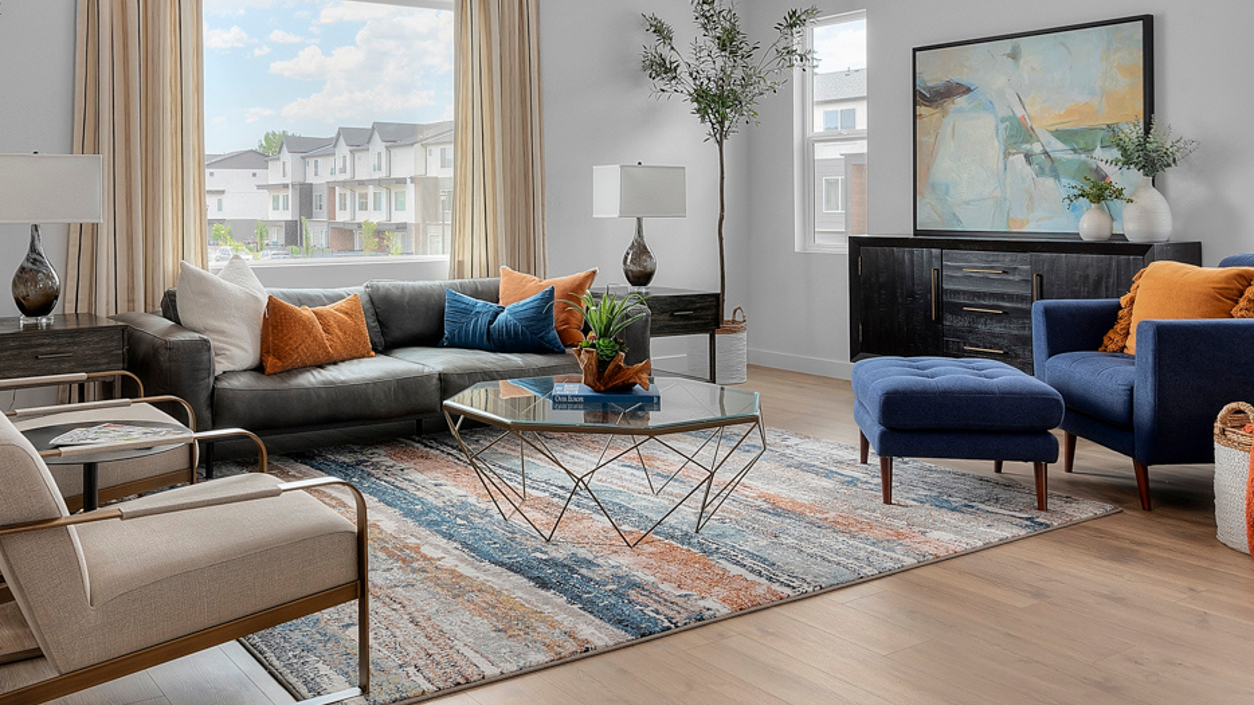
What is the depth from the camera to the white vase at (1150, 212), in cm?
534.4
